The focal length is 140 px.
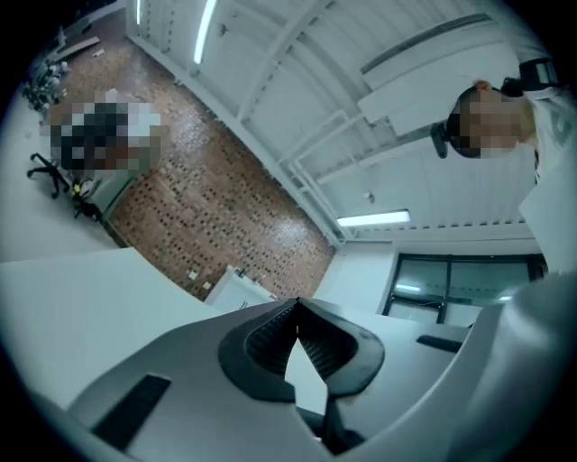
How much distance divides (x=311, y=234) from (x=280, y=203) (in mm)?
883

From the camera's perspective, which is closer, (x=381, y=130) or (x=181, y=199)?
(x=381, y=130)

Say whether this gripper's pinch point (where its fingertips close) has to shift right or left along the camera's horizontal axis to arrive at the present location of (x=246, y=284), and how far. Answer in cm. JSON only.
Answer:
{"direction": "left", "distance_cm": 57.0}

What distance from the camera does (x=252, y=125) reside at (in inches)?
82.56

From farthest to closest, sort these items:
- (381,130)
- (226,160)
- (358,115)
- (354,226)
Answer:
(354,226) > (226,160) > (381,130) > (358,115)

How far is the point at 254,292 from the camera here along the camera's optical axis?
1576 mm

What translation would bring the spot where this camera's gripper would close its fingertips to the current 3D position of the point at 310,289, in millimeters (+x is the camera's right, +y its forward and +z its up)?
(329, 2555, -1129)

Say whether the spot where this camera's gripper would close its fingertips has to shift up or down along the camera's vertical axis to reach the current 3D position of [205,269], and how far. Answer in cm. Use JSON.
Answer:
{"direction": "down", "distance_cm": 46.9}

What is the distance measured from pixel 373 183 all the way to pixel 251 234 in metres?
2.03

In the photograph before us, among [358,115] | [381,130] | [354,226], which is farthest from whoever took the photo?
[354,226]

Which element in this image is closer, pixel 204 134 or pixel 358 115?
pixel 358 115

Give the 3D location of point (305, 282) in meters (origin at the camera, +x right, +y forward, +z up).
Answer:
(0.218, 2.595, -1.015)

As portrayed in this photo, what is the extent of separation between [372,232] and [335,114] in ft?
7.59

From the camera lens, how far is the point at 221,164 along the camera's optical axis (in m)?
1.80

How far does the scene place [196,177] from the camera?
5.296 ft

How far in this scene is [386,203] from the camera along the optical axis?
1974mm

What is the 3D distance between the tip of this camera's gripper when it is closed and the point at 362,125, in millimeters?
1966

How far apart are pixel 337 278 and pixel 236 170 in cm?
266.7

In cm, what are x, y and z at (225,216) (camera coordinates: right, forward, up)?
(-98.5, 184.6, 22.2)

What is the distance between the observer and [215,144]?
68.15 inches

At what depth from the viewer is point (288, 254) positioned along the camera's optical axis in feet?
7.94

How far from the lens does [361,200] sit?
2250 millimetres

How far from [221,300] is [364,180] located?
254.0 cm

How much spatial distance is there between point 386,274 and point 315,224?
162.3 centimetres

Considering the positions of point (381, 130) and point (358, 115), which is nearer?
point (358, 115)

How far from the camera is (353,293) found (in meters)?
2.13

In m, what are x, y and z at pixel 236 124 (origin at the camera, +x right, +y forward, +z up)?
(-0.976, 1.872, 1.829)
